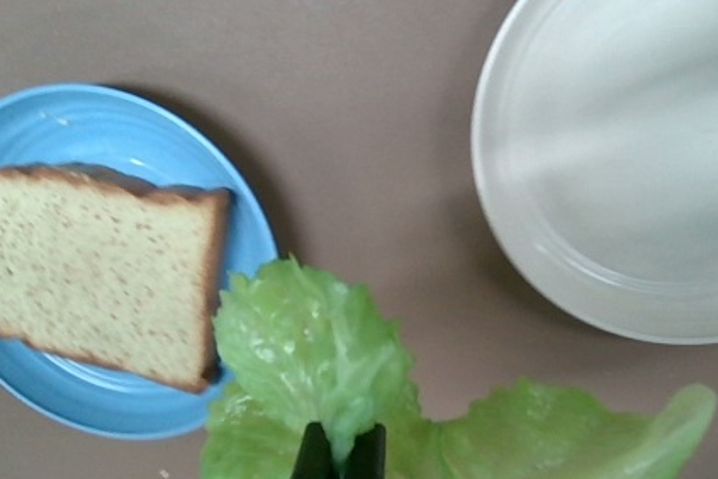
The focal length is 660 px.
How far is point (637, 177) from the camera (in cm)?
31.1
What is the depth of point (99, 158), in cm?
34.8
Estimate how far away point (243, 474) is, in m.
0.15
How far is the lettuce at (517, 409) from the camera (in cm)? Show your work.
Actual span ≈ 12.1 cm
Edges: (234, 380), (705, 429)
Apparent span = √((705 - 234)² + (429 - 380)²) = 474 px
Distance from the camera = focal length · actual span / apparent span = 660 · 12.1 / 474 = 16.8 cm
